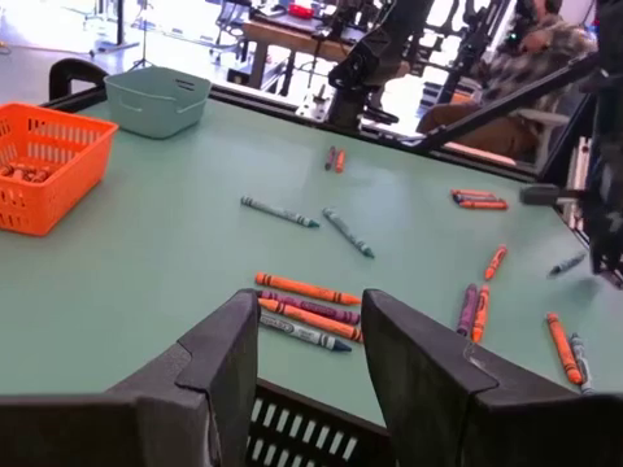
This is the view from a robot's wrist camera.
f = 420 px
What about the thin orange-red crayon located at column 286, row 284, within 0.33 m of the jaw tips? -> yes
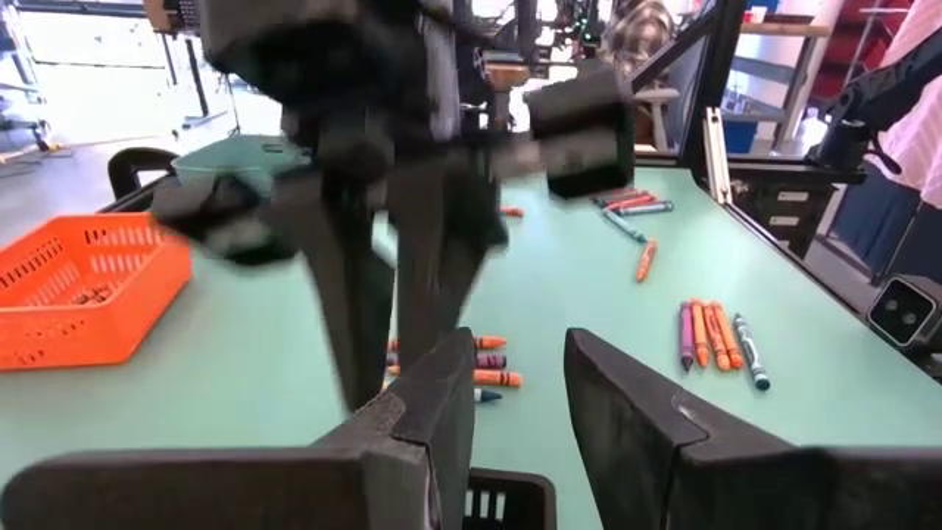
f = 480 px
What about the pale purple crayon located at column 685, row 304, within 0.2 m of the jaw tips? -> no
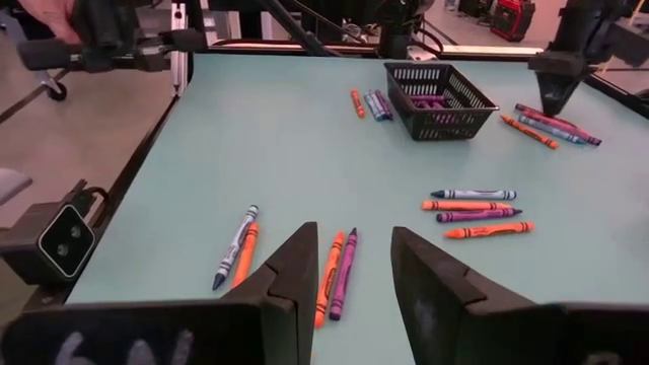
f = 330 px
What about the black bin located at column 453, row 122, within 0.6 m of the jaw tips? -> yes
